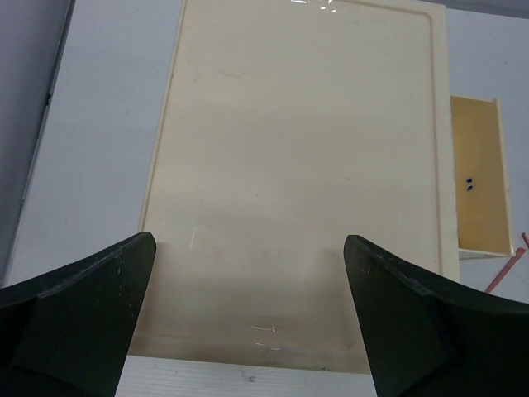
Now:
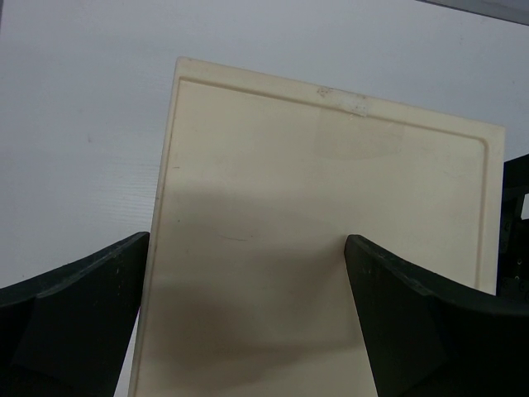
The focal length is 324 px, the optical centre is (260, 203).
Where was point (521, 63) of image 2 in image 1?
[511, 46]
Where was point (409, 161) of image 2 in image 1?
[365, 28]
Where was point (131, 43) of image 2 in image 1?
[165, 42]
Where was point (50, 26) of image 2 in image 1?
[105, 34]
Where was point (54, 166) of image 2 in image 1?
[100, 134]
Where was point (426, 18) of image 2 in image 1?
hidden
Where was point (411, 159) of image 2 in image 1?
[366, 27]
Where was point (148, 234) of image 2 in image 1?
on the gripper
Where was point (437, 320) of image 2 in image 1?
on the gripper
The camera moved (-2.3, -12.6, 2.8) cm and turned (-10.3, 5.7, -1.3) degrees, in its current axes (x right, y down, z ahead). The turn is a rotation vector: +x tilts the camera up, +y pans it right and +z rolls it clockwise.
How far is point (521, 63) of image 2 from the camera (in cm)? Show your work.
Same point in image 1: (511, 46)
Lens distortion: small
Without the rotation = (511, 46) rotated by (10.3, -5.7, 1.3) degrees = (490, -12)
Disparity in y = -12 - 63 = -75 px
Pixels from centre = -12 - 203 = -215 px
Depth = (focal length * move down - pixels from centre * move ahead) / disparity = (324 * (-12.6) - (-215) * 2.8) / (-75) = (-4082.4 - (-602)) / (-75) = -3480.4 / (-75) = 46.4 cm
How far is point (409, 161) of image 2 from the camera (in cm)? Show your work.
Same point in image 1: (365, 28)
Lens distortion: small
Without the rotation = (365, 28) rotated by (10.3, -5.7, 1.3) degrees = (346, -47)
Disparity in y = -47 - 161 = -208 px
Pixels from centre = -47 - 203 = -250 px
Depth = (focal length * move down - pixels from centre * move ahead) / disparity = (324 * (-12.6) - (-250) * 2.8) / (-208) = (-4082.4 - (-700)) / (-208) = -3382.4 / (-208) = 16.3 cm
